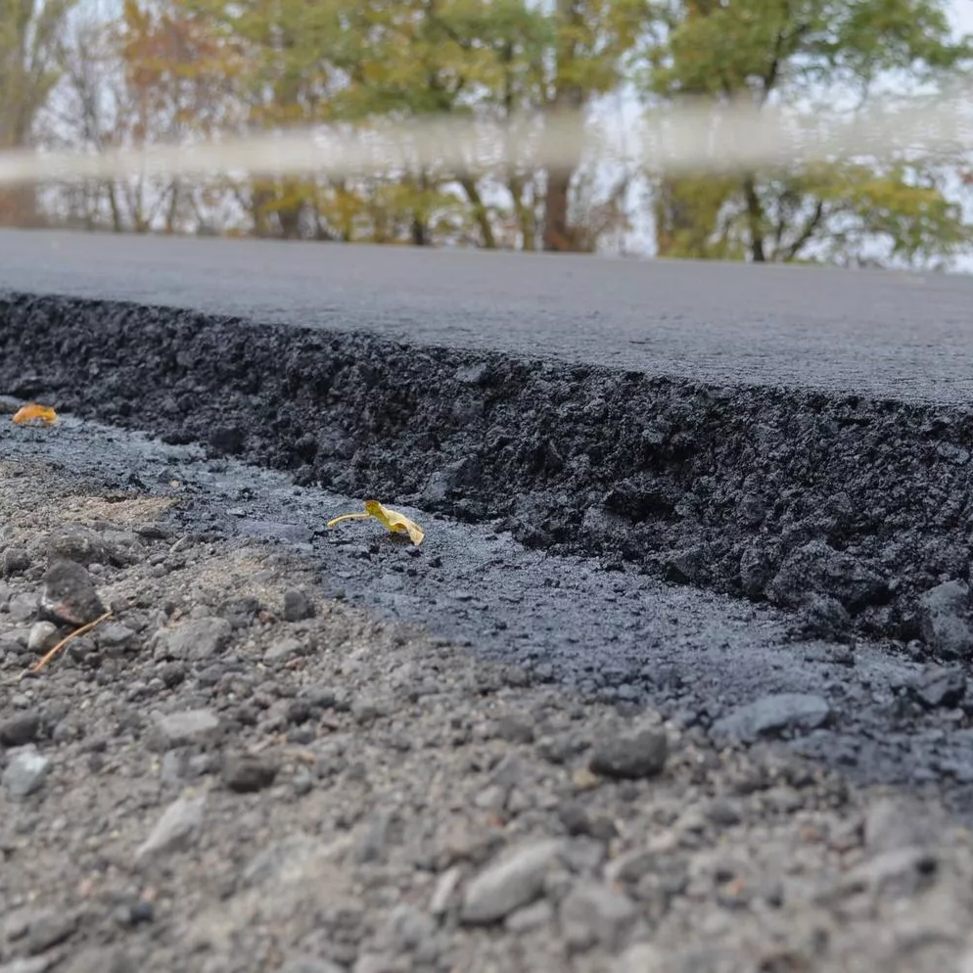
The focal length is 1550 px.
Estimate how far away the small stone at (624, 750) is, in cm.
52.9
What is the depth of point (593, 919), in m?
0.462
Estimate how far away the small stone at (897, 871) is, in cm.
46.1
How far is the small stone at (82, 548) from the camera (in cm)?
72.0
